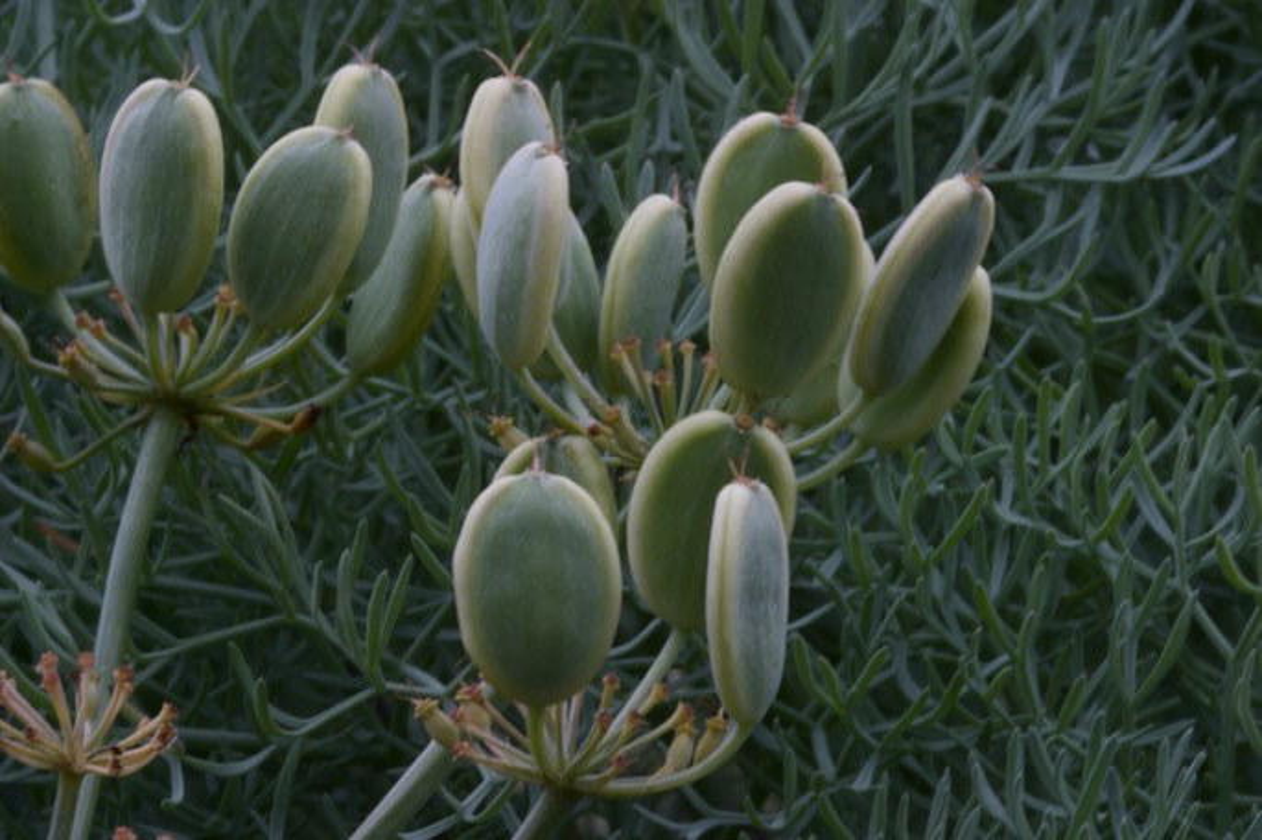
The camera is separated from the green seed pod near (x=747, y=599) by 8.4 inches.
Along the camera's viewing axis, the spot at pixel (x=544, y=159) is 9.0 inches out.
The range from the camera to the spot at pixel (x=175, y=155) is 9.3 inches.
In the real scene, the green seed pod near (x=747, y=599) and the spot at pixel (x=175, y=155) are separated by 2.2 inches, point to point.
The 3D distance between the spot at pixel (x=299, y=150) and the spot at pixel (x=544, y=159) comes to 0.8 inches.
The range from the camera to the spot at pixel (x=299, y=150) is 9.4 inches.
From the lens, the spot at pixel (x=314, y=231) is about 9.4 inches away.
